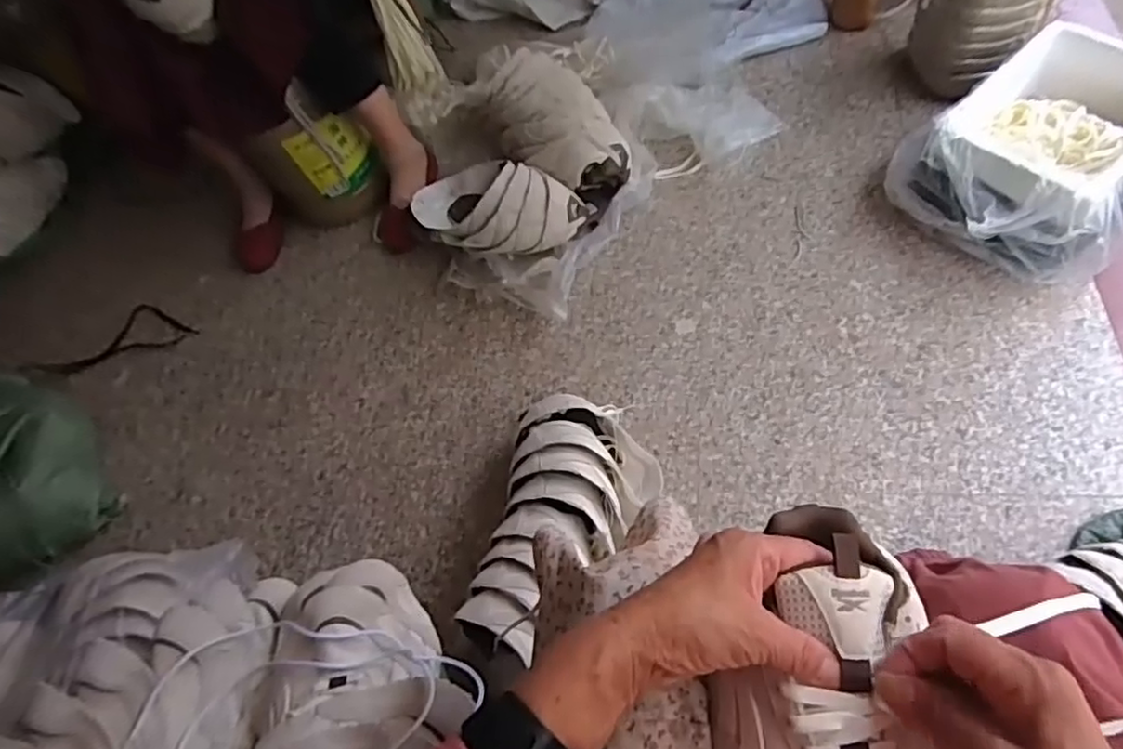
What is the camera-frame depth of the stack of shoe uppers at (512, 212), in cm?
108.0
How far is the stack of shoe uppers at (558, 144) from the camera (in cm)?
114.0
